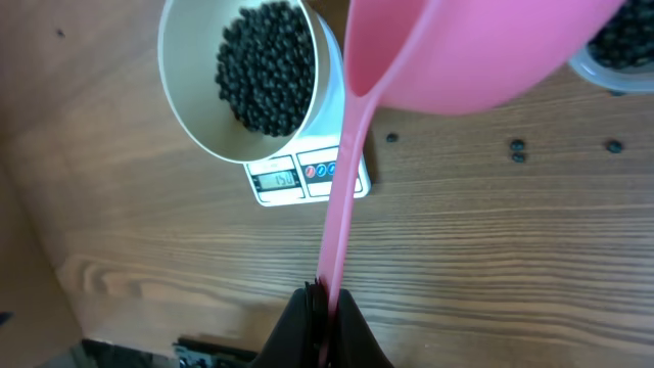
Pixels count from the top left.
[request] In this picture, how far from the camera is the point at x=91, y=212? In inches, please. A rough figure will do.
[reply] 25 in
[request] Depth to the point at x=509, y=131, please. In inches, please. A rough figure will do.
[reply] 12 in
[request] I want to know how far the point at x=549, y=333 is from the camera. In inches, please. A rough figure will do.
[reply] 13 in
[request] I want to know how far the point at x=549, y=333 is from the point at x=84, y=36. In inches, please. A rough figure will do.
[reply] 29 in
[request] Please determine how far apart the point at x=436, y=278 and the point at x=516, y=156 are. In inches, please. A rough figure will do.
[reply] 6 in
[request] depth of the point at x=516, y=156
In inches, please. A rough figure will do.
[reply] 12 in
